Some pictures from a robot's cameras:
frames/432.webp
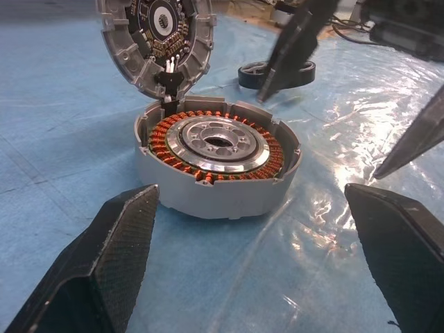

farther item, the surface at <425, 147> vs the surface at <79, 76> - The surface at <79, 76>.
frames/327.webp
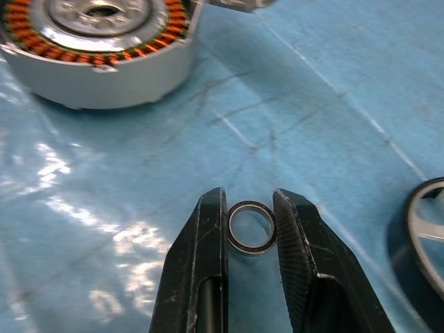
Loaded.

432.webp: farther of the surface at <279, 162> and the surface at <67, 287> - The surface at <279, 162>.
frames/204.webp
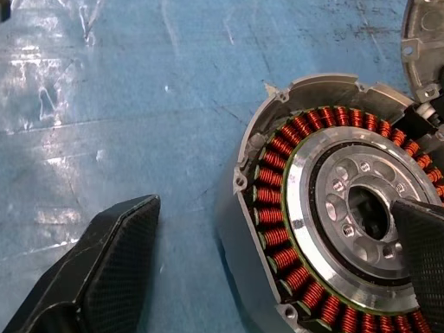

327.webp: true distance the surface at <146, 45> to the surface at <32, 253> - 93 mm.
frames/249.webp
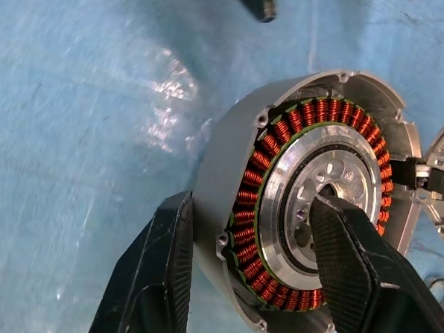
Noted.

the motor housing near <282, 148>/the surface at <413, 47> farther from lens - The surface at <413, 47>.
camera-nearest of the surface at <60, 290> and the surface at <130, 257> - The surface at <130, 257>.
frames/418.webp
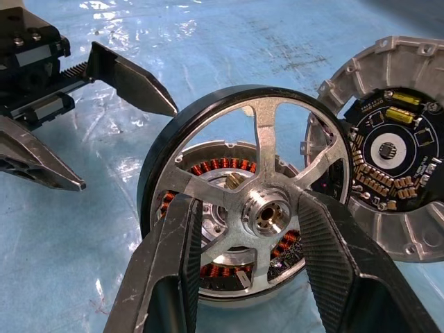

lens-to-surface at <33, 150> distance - 123 mm.
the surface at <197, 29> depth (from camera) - 329 mm.
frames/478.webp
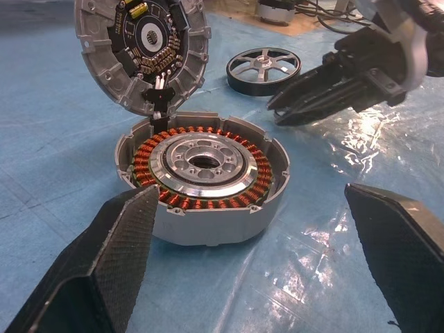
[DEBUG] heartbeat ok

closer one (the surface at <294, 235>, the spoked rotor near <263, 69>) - The surface at <294, 235>.
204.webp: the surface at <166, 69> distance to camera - 137 mm.
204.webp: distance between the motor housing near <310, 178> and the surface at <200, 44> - 81 mm.
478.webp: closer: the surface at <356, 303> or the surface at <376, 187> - The surface at <356, 303>.
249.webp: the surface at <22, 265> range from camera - 105 mm.
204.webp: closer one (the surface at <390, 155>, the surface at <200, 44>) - The surface at <390, 155>.
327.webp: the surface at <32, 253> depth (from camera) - 98 mm.
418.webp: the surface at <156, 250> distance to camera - 66 mm.
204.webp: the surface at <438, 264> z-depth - 75 mm.
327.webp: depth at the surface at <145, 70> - 115 mm.
